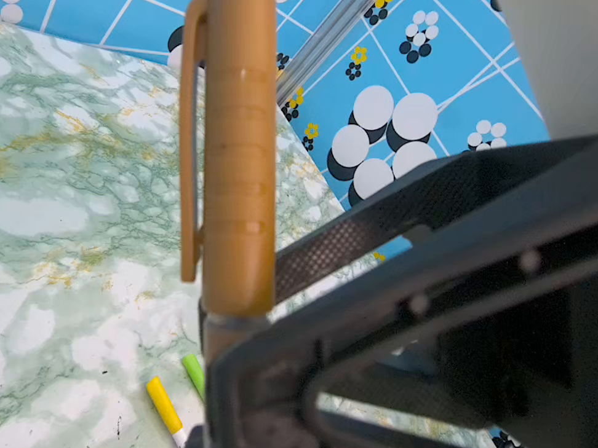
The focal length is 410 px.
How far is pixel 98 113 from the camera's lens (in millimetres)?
446

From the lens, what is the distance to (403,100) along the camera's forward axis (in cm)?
78.0

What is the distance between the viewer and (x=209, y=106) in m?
0.069

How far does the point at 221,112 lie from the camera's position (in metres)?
0.068

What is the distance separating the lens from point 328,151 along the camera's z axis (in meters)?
0.852

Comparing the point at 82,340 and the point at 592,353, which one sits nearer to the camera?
the point at 592,353

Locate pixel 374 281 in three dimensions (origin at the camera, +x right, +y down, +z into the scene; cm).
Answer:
(1.1, 0.8, 6.4)

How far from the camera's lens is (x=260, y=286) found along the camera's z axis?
69 millimetres

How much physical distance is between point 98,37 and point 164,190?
0.258 m

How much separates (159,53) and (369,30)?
401 millimetres

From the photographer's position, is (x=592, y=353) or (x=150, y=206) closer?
(x=592, y=353)

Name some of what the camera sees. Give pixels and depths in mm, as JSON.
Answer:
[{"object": "tan cap", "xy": [239, 141], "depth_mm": 68}]

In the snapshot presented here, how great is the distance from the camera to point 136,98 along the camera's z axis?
51.6 centimetres

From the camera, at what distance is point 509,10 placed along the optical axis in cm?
10.3

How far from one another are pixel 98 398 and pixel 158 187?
0.765 ft

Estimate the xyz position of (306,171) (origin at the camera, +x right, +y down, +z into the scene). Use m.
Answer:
(0.008, -0.091, 0.755)

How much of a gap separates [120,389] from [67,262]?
0.355 ft

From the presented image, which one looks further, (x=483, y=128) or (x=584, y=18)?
(x=483, y=128)
